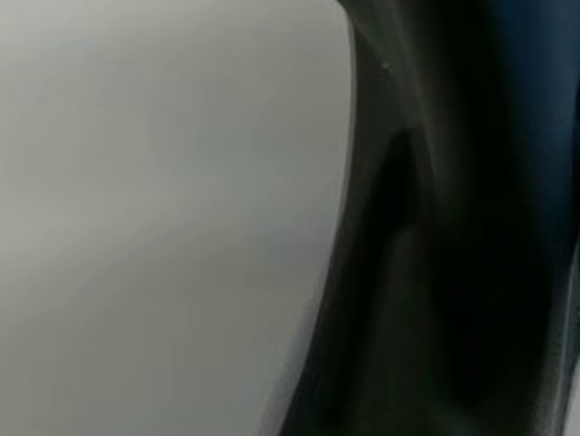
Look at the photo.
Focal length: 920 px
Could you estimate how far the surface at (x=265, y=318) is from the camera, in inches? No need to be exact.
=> 8 in
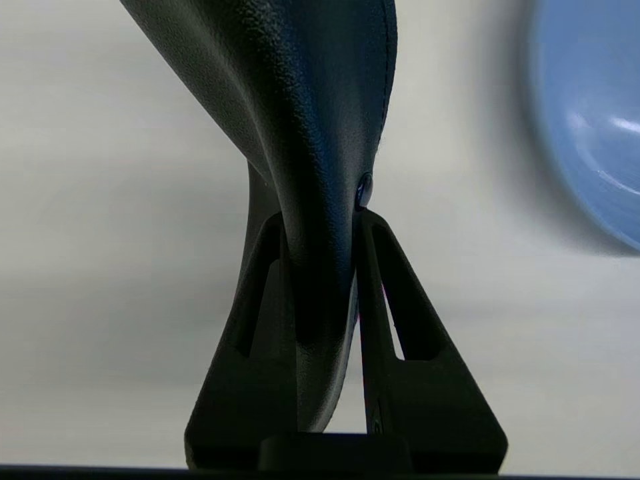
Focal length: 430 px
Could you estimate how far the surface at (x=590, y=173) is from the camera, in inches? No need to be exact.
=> 10 in
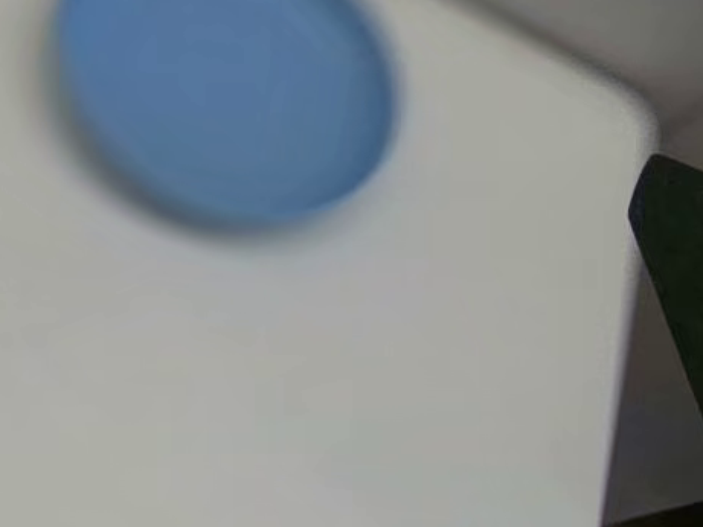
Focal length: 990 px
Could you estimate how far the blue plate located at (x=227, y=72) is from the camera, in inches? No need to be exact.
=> 22 in
